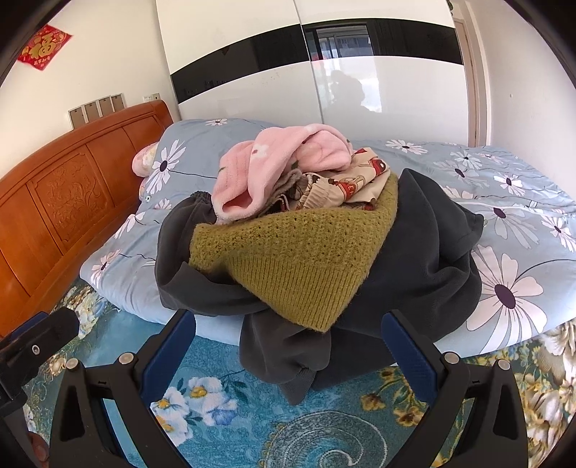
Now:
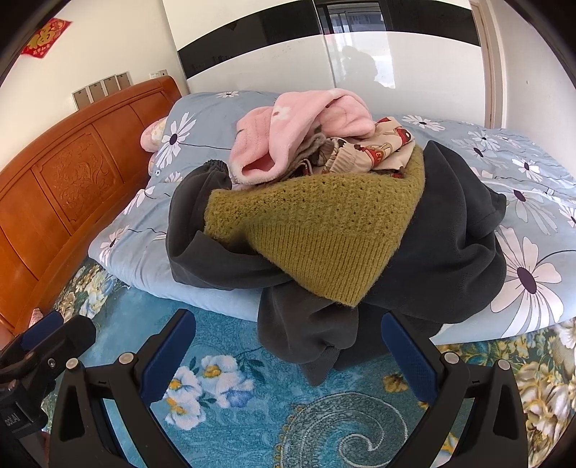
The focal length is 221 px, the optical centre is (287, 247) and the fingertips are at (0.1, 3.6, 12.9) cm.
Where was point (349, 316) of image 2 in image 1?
[322, 341]
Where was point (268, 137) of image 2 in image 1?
[247, 175]
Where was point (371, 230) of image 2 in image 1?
[340, 262]
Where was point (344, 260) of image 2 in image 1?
[315, 289]
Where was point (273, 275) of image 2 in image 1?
[251, 303]
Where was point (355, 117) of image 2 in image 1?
[331, 151]
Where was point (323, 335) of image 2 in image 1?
[297, 358]
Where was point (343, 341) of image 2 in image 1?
[317, 363]
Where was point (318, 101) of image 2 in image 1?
[294, 138]
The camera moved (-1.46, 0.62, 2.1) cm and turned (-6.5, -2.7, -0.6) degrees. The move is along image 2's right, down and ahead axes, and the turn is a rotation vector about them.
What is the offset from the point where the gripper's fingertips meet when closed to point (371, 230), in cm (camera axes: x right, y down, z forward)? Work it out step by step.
Same point in image 1: (340, 262)
Lens distortion: too large to triangulate
Depth ≈ 19.5 cm
Right of the camera ≈ 7.9 cm
Down from the camera ≈ -1.5 cm
Offset = (right, down, depth) - fingertips = (7.9, -1.5, 19.5) - (0.1, 3.6, 12.9) = (7.8, -5.1, 6.6) cm
If I closed now, would that point be between the fingertips? no
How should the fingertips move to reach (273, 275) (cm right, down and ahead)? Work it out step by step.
Same point in image 1: (251, 303)
Lens distortion: too large to triangulate
Depth ≈ 24.3 cm
Right of the camera = (x - centre x) · depth / focal length = (273 - 287) · 24.3 / 221 = -1.5 cm
Down from the camera = (y - centre y) · depth / focal length = (275 - 247) · 24.3 / 221 = 3.1 cm
Offset = (right, down, depth) - fingertips = (-1.5, 3.1, 24.3) - (0.1, 3.6, 12.9) = (-1.6, -0.5, 11.4) cm
If I closed now, would that point be between the fingertips? no
